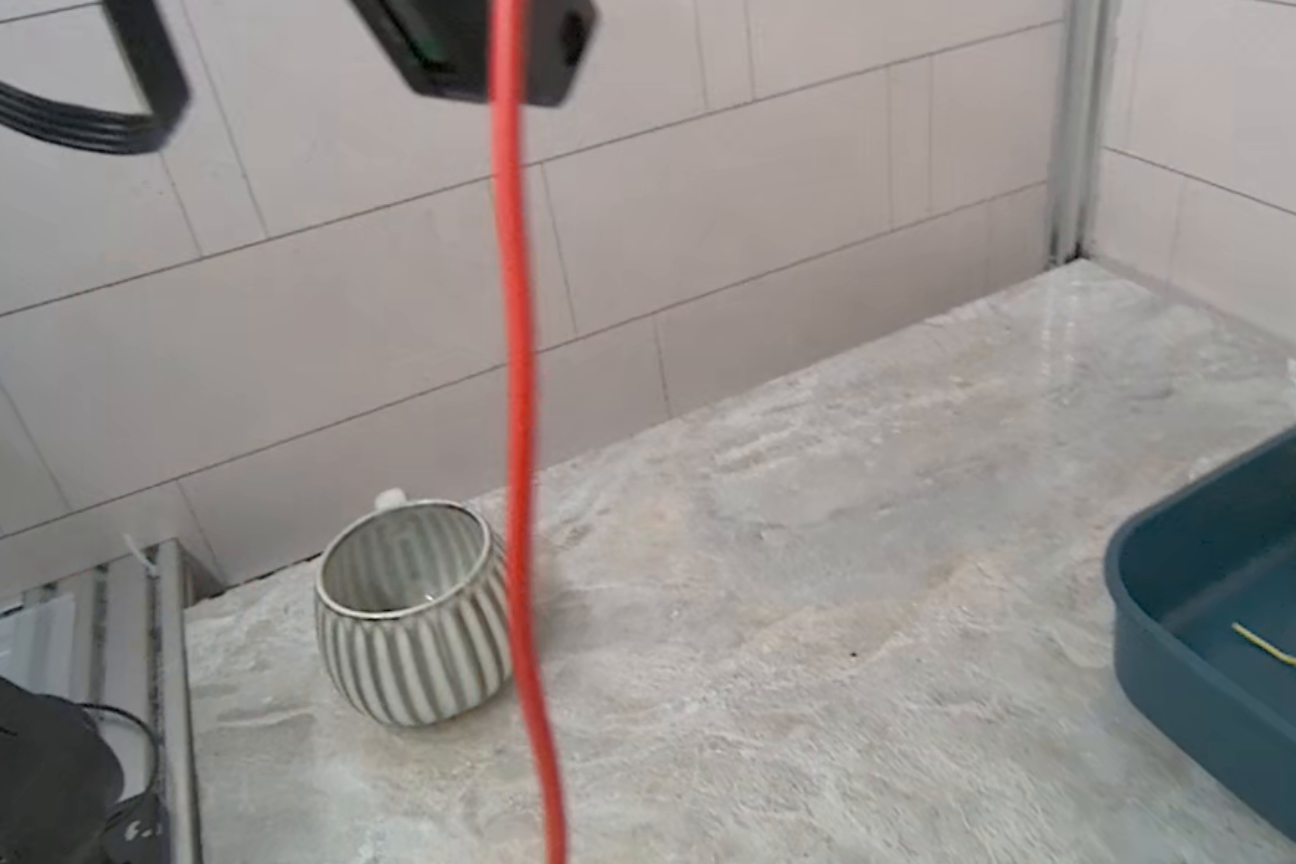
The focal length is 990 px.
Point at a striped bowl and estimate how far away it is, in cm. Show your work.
Location: (445, 622)
Edge pixels: (402, 502), (419, 723)
Apparent size = sqrt((419 - 402)^2 + (723 - 502)^2) = 222 px
Real size ≈ 10.8 cm
Distance from the camera = focal length * real size / apparent size = 990 * 10.8 / 222 = 48.2 cm
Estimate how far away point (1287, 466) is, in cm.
49.7
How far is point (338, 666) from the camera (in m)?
0.463
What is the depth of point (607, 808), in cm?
44.5
